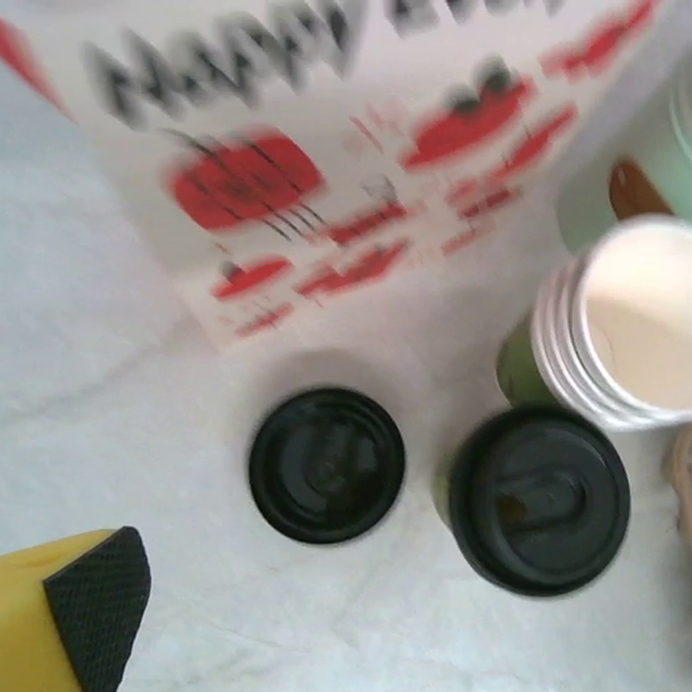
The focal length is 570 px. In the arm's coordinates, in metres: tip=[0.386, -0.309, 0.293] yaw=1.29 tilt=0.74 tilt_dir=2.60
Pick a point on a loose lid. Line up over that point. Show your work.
Loose lid: at (326, 464)
Going straight down, the gripper lands at: (323, 512)
Gap right in the image: about 0.000 m
Gap up in the image: about 0.027 m
Image right, in the arm's axes = (cos(yaw), sin(yaw)) = (cos(1.29), sin(1.29)) = (0.277, 0.961)
Image up, in the arm's axes = (-sin(yaw), cos(yaw)) = (-0.961, 0.277)
Move = gap right * image right + gap up * image up = 0.000 * (0.277, 0.961) + 0.027 * (-0.961, 0.277) = (-0.026, 0.007) m
New position = tip + move = (0.386, -0.309) + (-0.026, 0.007) = (0.360, -0.302) m
Length of the move = sqrt((-0.026)^2 + 0.007^2) = 0.027 m
Lined up already (within 0.02 m)? 0.027 >= 0.02, so no
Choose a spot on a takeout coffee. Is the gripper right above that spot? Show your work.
Takeout coffee: at (538, 498)
Going straight down, the gripper lands at: (323, 512)
Gap right in the image: about 0.087 m
Gap up in the image: about 0.008 m
Image right, in the arm's axes = (cos(yaw), sin(yaw)) = (cos(1.29), sin(1.29)) = (0.277, 0.961)
Image up, in the arm's axes = (-sin(yaw), cos(yaw)) = (-0.961, 0.277)
Move = gap right * image right + gap up * image up = 0.087 * (0.277, 0.961) + 0.008 * (-0.961, 0.277) = (0.016, 0.086) m
New position = tip + move = (0.386, -0.309) + (0.016, 0.086) = (0.402, -0.223) m
Length of the move = sqrt(0.016^2 + 0.086^2) = 0.087 m
Lined up (within 0.02 m)? 0.087 >= 0.02, so no
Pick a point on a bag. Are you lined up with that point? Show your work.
Bag: at (329, 159)
Going straight down, the gripper lands at: (323, 512)
Gap right in the image: about -0.014 m
Gap up in the image: about 0.121 m
Image right, in the arm's axes = (cos(yaw), sin(yaw)) = (cos(1.29), sin(1.29)) = (0.277, 0.961)
Image up, in the arm's axes = (-sin(yaw), cos(yaw)) = (-0.961, 0.277)
Move = gap right * image right + gap up * image up = -0.014 * (0.277, 0.961) + 0.121 * (-0.961, 0.277) = (-0.120, 0.020) m
New position = tip + move = (0.386, -0.309) + (-0.120, 0.020) = (0.266, -0.289) m
Length of the move = sqrt((-0.120)^2 + 0.020^2) = 0.122 m
Lined up (within 0.02 m)? 0.122 >= 0.02, so no
